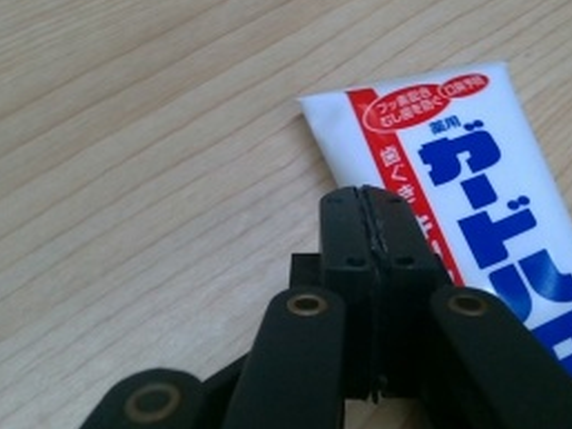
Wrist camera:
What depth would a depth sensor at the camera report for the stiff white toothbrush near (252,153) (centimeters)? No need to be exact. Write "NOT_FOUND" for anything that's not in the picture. NOT_FOUND
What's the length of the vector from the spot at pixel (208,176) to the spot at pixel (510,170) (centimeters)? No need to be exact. About 8 cm.
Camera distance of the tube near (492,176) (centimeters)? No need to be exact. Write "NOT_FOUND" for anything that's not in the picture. About 13 cm.
